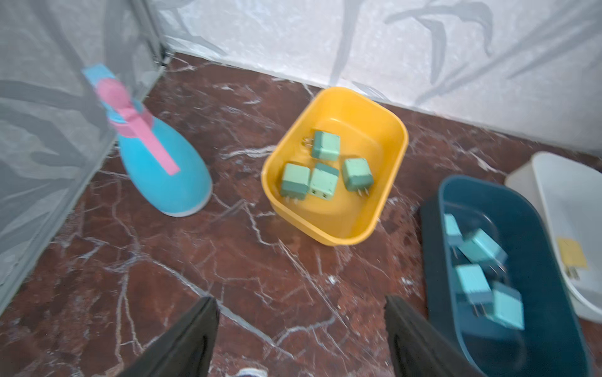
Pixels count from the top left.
**Question:** By how much, and which way, is the teal plug at pixel [324, 176] off to the side of the gripper? Answer in a sentence.
**Answer:** My estimate is 4.0 centimetres right.

